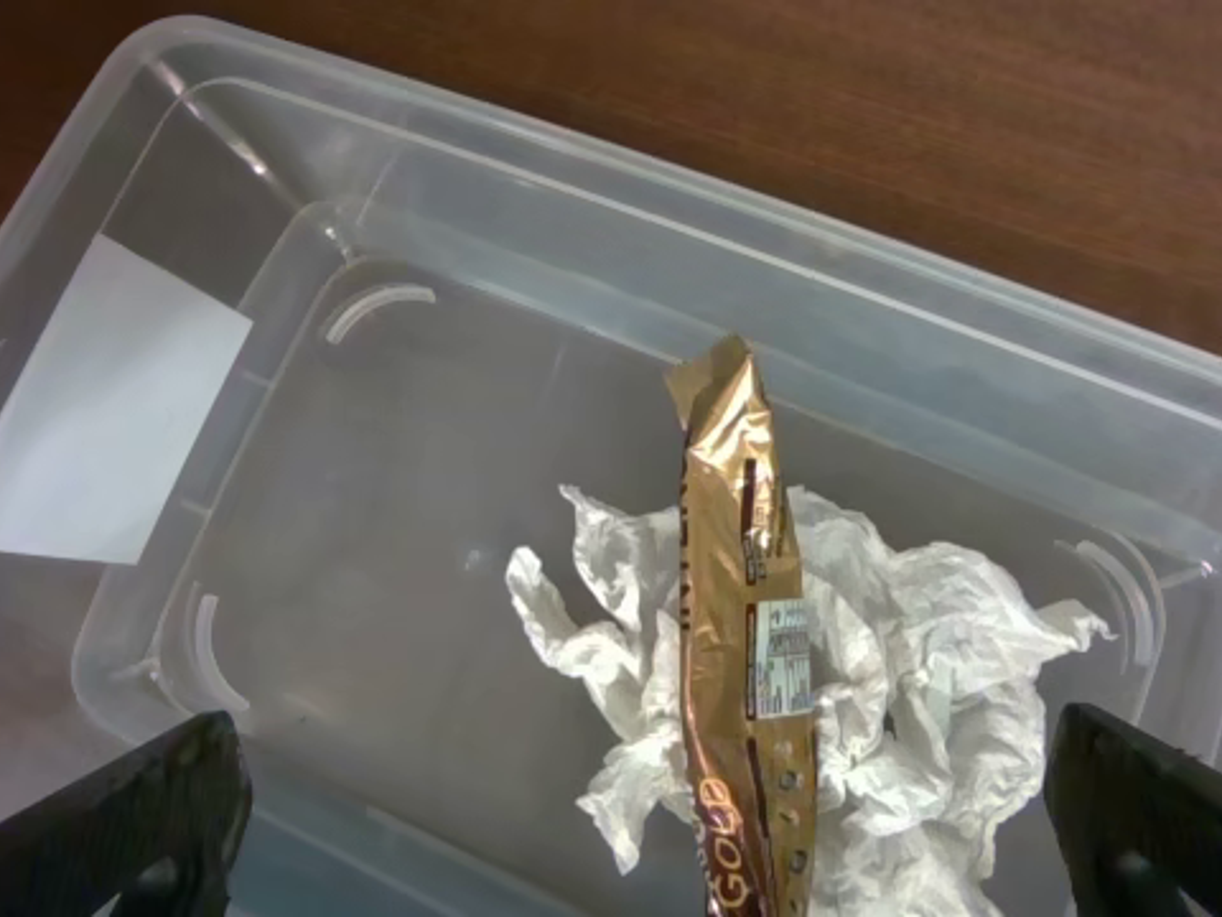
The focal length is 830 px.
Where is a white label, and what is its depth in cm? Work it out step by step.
Location: (785, 699)
Edge pixels: (778, 602), (785, 714)
Size in the image = sqrt((785 - 778)**2 + (714 - 602)**2) = 112 px
Actual size ~ 2.9 cm
Distance from the camera = focal length * actual size / size in the image = 830 * 2.9 / 112 = 21.5 cm
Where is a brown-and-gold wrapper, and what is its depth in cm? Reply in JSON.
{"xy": [744, 625], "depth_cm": 21.1}
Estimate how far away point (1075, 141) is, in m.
0.278
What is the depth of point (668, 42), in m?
0.298
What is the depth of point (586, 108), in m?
0.296
